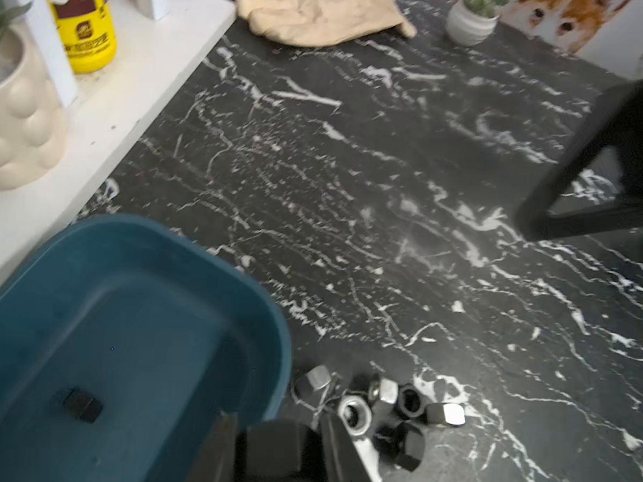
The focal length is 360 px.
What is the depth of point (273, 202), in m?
0.334
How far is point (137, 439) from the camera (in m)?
0.228
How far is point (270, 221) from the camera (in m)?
0.323
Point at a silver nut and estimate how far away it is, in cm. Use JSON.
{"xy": [443, 414], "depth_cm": 24.5}
